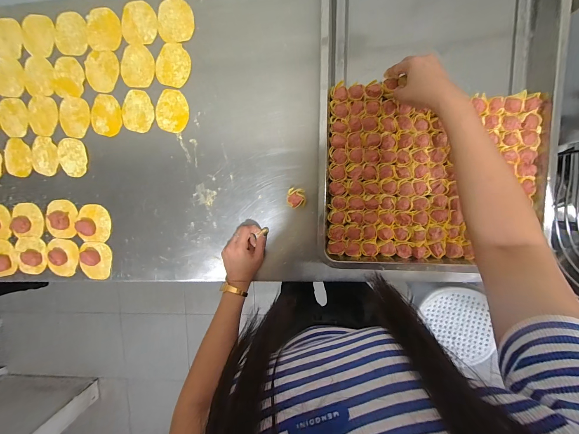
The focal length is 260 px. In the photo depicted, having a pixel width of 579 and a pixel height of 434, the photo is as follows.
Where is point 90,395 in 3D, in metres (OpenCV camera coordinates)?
(-1.137, 1.020, 1.463)

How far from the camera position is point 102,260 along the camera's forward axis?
0.572 meters

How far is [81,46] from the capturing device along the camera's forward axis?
1.746 feet

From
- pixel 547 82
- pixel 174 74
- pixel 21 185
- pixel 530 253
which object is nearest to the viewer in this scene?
pixel 530 253

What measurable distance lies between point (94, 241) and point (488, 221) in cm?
71.7

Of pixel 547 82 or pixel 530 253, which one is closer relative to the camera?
pixel 530 253

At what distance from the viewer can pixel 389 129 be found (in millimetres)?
461

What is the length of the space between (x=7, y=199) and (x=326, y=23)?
0.774m

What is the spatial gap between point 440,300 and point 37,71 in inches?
47.44

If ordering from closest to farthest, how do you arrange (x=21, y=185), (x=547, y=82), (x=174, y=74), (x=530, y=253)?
(x=530, y=253) < (x=547, y=82) < (x=174, y=74) < (x=21, y=185)

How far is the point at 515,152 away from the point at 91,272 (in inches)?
34.40

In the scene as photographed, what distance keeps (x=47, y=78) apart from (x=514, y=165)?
0.933 m

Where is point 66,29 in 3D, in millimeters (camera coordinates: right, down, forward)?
(-457, -385, 525)

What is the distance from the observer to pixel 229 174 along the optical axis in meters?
0.528

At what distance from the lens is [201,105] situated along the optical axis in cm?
51.9

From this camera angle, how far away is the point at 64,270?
0.569 metres

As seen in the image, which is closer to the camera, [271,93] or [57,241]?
[271,93]

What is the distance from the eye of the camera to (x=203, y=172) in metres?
0.532

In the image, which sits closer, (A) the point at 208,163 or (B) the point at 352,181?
(B) the point at 352,181

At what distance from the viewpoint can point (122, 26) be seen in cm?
52.1

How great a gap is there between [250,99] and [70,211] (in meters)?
0.465

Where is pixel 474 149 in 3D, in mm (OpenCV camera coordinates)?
(236, -86, 328)

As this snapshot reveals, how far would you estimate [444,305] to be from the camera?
81.5 cm
